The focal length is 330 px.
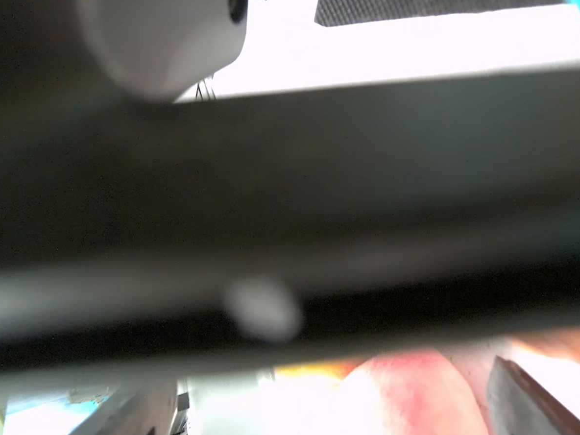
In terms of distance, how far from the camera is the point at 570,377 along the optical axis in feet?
0.402

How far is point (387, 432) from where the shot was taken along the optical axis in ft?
0.444

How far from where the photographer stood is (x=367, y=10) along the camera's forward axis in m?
0.097

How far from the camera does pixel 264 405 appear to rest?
0.393 metres

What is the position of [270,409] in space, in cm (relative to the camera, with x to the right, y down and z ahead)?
(-1.8, 19.4, 37.9)

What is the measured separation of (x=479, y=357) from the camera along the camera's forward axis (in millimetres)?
155

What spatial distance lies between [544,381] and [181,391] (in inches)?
29.98

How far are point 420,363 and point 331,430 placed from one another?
0.163 ft

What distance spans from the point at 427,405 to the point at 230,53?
14.3cm

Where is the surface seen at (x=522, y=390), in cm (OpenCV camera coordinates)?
(5.9, 4.0, 7.9)

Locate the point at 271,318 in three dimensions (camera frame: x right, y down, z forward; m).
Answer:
(-0.002, 0.013, 0.046)

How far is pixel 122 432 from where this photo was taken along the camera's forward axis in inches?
3.23

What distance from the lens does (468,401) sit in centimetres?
14.9

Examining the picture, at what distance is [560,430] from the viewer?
66mm

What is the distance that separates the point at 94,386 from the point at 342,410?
128 mm

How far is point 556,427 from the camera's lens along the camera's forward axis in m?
0.067
